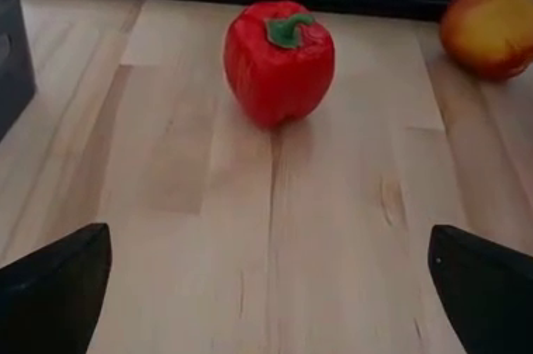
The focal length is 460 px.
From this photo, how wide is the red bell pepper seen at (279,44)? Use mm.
78 millimetres

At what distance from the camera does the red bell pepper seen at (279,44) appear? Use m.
0.306 metres

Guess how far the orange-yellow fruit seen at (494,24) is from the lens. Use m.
0.379 metres

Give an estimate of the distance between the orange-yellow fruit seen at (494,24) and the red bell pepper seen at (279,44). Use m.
0.205 metres

